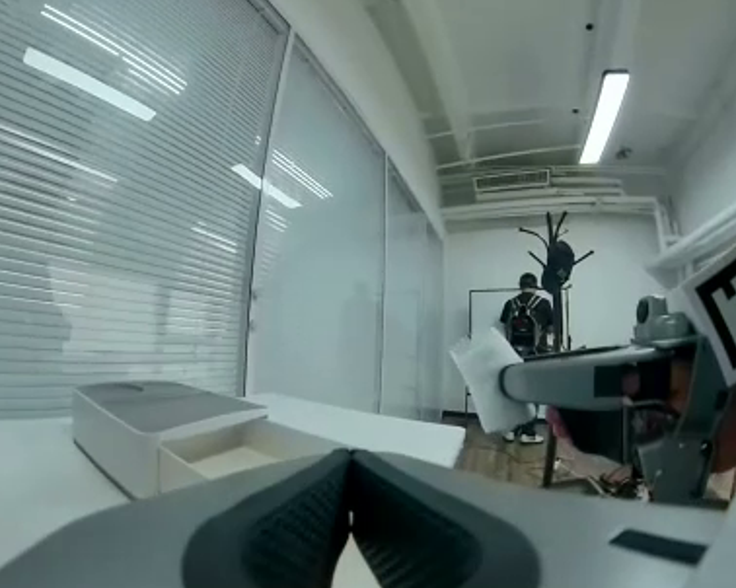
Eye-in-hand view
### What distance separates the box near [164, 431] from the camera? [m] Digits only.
0.238

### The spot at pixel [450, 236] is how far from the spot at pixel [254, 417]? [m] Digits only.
3.860

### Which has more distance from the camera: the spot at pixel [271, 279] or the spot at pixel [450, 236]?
spot at pixel [450, 236]

